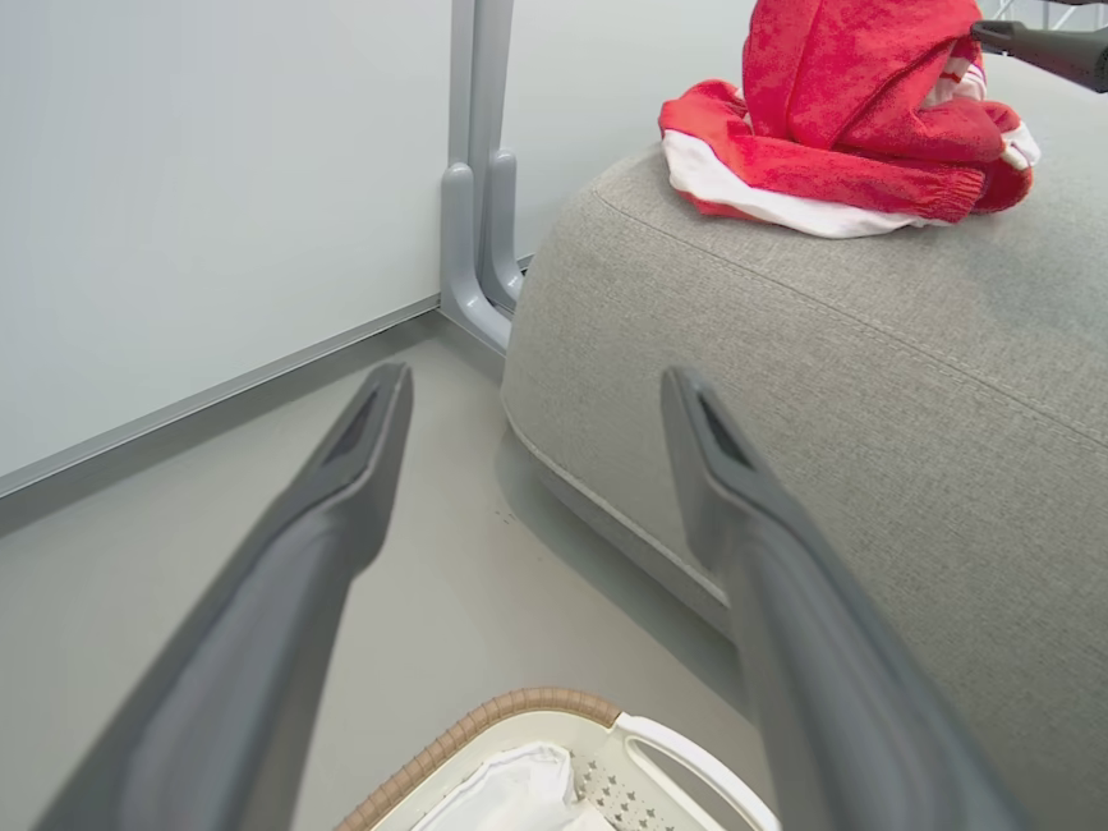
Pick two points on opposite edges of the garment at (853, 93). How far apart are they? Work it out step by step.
Physical size: about 18.9 cm
Endpoints: (661, 115), (984, 79)
Size in pixels = sqrt((984 - 661)^2 + (115 - 79)^2) = 325 px
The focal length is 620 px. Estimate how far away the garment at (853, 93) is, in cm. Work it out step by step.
Distance = focal length * physical size / size in pixels = 620 * 18.9 / 325 = 36.1 cm
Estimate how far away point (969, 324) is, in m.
0.321
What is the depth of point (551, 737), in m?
0.362
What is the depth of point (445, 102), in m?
0.629
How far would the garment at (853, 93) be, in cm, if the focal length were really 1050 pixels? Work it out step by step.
Distance = focal length * physical size / size in pixels = 1050 * 18.9 / 325 = 61.1 cm
